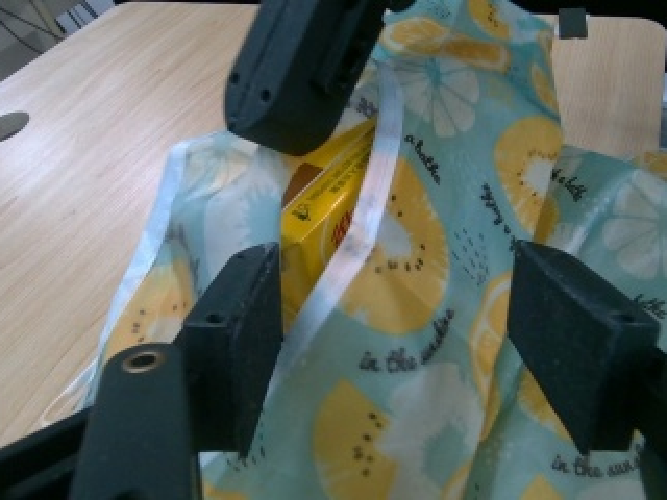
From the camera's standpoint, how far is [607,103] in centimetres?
29.0

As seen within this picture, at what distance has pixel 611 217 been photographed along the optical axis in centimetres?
20.1

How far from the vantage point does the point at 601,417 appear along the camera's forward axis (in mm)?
67

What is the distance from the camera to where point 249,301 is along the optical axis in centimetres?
7.7

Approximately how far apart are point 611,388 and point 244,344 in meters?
0.056

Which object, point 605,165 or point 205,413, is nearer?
point 205,413

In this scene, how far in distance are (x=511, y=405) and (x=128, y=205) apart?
270mm

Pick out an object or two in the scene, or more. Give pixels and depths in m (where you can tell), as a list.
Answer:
- yellow box (322, 213): 0.112 m
- bag (551, 157)

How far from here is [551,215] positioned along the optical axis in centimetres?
21.1

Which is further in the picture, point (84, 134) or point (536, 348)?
point (84, 134)

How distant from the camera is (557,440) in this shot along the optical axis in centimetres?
16.1

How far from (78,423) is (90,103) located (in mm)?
431

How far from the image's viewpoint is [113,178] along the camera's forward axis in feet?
1.108

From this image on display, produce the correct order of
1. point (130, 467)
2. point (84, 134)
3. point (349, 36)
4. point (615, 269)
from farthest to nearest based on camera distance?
point (84, 134)
point (615, 269)
point (349, 36)
point (130, 467)

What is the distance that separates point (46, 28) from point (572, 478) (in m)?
1.685

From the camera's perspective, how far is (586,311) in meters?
0.070

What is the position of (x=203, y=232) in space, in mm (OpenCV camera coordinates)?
(-38, -5, 133)

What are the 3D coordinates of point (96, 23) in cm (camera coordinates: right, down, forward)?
(-28.1, -26.9, 54.4)
